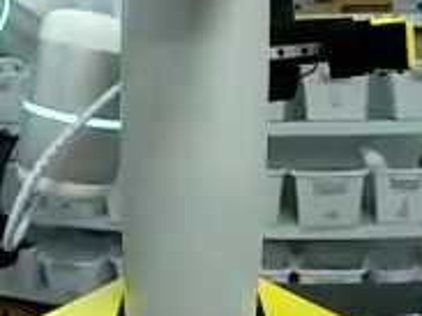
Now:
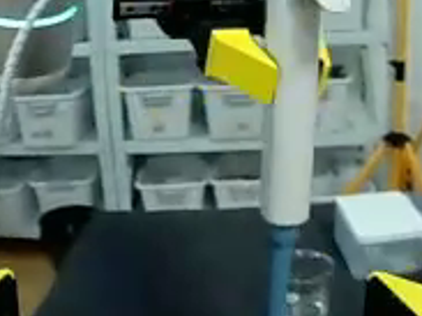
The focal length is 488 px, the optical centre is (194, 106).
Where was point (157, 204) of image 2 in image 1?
hidden
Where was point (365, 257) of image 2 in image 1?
out of view
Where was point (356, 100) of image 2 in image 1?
out of view
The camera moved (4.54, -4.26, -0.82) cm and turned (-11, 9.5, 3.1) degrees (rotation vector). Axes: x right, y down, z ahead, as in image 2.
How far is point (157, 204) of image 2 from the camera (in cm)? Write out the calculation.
Same point in image 1: hidden, so can't triangulate
Depth ~ 209.2 cm
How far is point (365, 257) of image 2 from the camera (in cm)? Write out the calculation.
Same point in image 1: out of view, so can't triangulate
Depth ~ 56.6 cm
